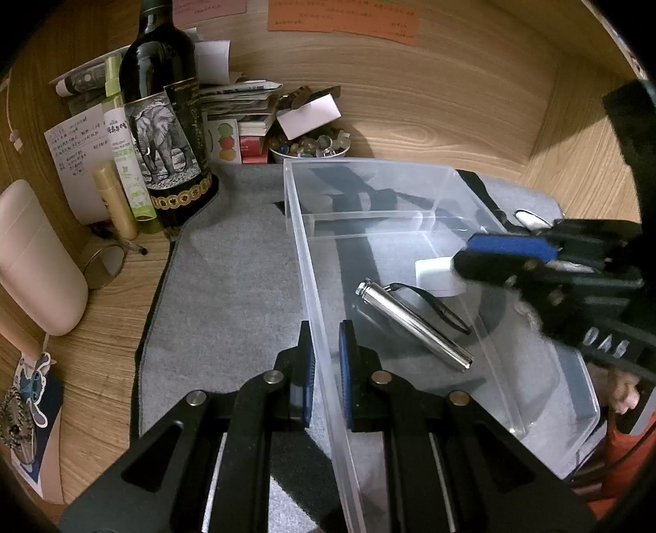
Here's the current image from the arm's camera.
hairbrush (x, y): Not found
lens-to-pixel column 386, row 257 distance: 8.9 inches
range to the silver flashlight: 6.6 inches
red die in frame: No
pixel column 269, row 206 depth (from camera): 9.6 inches
